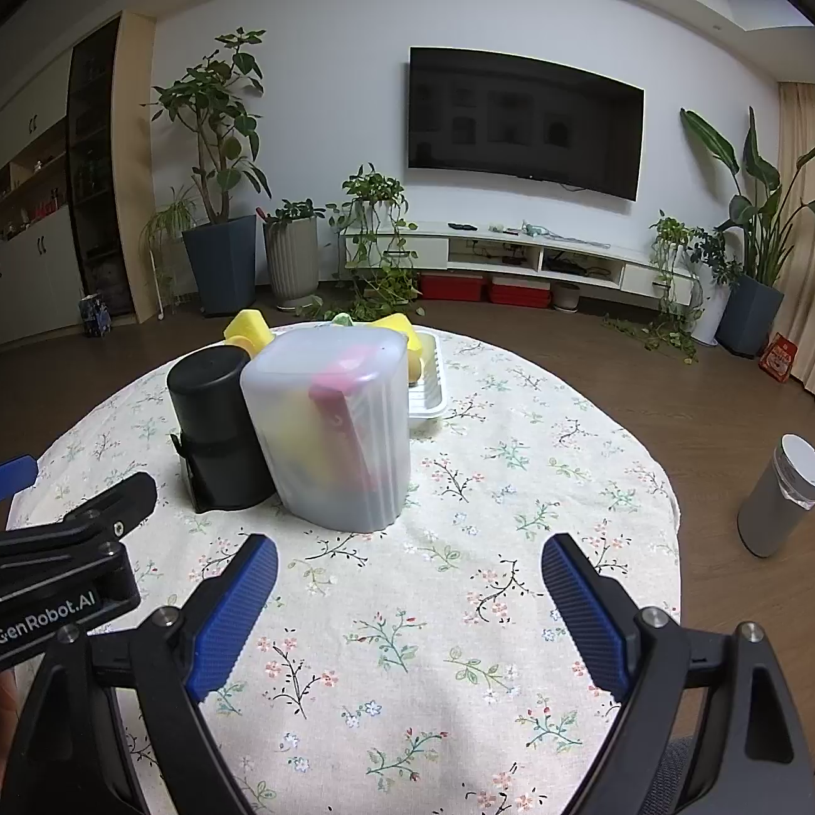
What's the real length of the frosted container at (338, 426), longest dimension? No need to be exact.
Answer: 15 centimetres.
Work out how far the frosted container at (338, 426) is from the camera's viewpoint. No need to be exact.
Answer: 23 centimetres.
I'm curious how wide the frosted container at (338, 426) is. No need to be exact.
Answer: 10 centimetres.
